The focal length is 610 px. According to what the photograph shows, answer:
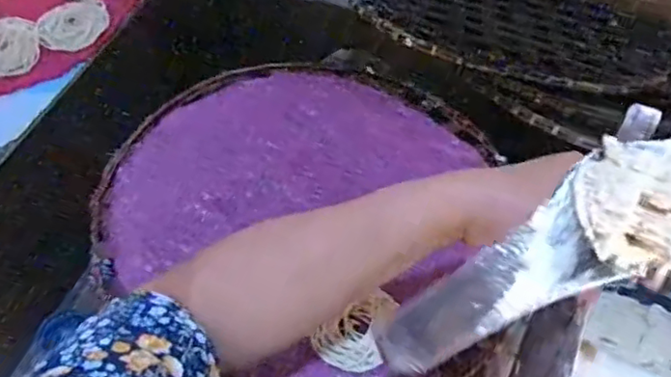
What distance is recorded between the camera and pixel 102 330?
32.3 cm

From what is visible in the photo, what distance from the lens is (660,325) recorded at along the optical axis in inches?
26.27

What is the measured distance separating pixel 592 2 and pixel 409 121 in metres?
0.401

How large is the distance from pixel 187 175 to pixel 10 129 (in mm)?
170

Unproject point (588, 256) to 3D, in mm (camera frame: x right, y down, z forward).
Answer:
(122, 33, 298)

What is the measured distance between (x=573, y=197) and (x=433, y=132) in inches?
13.52

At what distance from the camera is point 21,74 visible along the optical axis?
61.5cm

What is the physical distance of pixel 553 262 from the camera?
29.0 centimetres

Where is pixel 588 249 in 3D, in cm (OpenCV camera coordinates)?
(12.2, 2.9, 29.9)

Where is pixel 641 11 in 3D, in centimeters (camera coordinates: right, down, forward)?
(42.3, -24.7, 84.4)

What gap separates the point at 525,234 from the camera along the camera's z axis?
29.0cm

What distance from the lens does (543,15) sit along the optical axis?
0.884 metres

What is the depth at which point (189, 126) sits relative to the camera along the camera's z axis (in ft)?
2.033

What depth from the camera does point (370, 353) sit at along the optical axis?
48.8cm

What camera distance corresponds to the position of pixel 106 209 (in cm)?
56.3
